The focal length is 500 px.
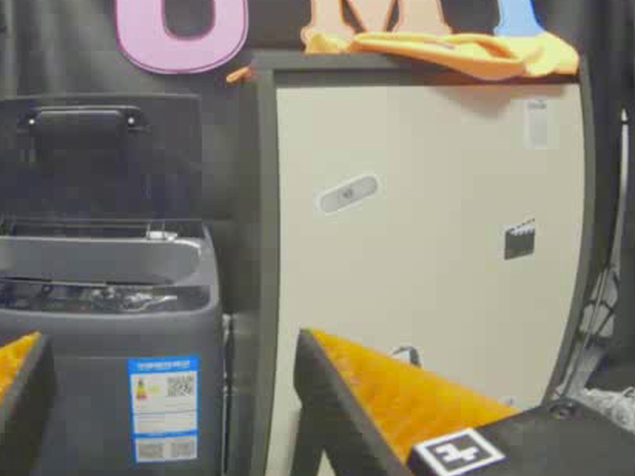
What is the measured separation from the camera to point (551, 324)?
545 mm

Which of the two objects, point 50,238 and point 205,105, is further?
point 205,105

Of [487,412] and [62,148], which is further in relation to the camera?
[62,148]

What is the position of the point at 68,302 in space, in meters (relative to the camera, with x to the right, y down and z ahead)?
(-0.219, 0.077, 0.420)

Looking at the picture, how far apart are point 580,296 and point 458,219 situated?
232mm

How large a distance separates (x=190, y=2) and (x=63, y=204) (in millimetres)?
505

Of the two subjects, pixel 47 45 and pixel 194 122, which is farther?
pixel 47 45

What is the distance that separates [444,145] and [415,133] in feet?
0.107

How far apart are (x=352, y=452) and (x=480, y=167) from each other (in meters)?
0.397

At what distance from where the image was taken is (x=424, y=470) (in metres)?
0.086

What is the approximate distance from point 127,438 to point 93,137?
0.455m

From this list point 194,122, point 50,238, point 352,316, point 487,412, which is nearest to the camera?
point 487,412

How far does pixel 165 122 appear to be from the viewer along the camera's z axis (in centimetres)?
65.2

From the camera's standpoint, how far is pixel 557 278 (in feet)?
1.723

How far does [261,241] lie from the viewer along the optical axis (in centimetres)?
41.8

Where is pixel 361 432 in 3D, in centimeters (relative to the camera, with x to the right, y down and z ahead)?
(1.2, 5.0, 10.5)

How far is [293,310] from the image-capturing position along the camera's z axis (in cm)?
44.2

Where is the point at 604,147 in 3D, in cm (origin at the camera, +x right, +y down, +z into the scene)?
(71.7, -19.5, 107.7)

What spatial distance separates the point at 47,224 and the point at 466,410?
0.692 meters

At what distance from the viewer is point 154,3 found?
2.661 feet

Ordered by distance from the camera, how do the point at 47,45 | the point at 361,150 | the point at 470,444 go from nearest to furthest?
1. the point at 470,444
2. the point at 361,150
3. the point at 47,45

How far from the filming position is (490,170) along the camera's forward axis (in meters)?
0.462

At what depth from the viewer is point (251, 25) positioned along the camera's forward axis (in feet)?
2.788
